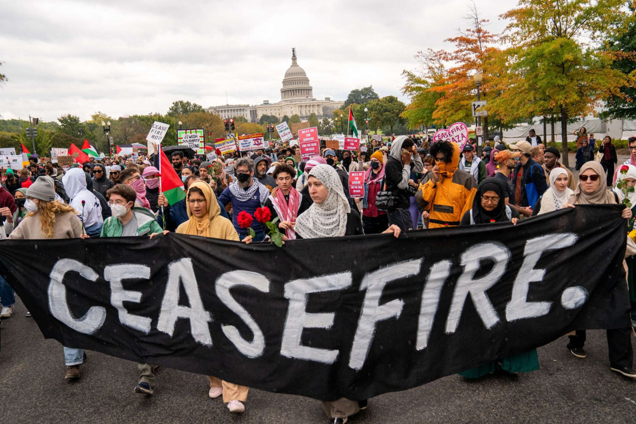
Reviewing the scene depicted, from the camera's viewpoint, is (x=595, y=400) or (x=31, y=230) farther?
(x=31, y=230)

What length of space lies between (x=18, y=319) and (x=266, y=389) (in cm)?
453

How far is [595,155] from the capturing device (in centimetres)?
1737

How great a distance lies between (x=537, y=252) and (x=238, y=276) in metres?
2.31

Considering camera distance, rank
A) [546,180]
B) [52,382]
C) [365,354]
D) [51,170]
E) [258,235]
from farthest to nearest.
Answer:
[51,170] > [546,180] > [258,235] > [52,382] > [365,354]

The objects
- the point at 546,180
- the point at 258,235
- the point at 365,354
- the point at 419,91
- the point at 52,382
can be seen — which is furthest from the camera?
the point at 419,91

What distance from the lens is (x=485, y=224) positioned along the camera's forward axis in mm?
3512

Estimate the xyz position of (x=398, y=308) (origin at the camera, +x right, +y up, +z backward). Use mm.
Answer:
(588, -704, -3373)

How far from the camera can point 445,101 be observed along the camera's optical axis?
1093 inches

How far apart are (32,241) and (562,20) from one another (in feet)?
67.7

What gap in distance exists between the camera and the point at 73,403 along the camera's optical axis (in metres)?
3.87

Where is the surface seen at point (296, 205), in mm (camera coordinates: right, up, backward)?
(-266, 83, -5815)

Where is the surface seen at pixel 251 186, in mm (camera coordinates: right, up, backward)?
(-841, 321, -5881)

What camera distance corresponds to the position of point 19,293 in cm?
430

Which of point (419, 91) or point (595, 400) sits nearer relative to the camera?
point (595, 400)

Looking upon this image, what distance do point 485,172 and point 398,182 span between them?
2.90 meters

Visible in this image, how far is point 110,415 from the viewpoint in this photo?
365 centimetres

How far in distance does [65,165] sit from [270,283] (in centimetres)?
2022

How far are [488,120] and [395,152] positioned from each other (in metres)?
29.5

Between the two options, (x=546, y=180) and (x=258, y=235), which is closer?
(x=258, y=235)

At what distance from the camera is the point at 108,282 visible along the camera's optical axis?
13.2 feet

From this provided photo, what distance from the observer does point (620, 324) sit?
368 cm

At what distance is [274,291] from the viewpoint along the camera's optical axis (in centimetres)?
343
